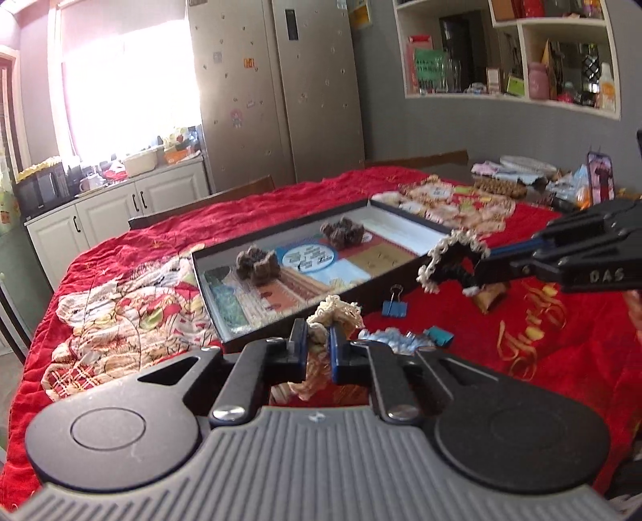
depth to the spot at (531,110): 77.3 cm
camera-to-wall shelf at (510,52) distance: 152.4 cm
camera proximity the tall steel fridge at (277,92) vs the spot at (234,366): the spot at (234,366)
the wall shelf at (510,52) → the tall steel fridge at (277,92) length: 182.1 cm
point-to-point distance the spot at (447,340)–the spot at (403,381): 19.7 cm
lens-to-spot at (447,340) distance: 24.4 cm
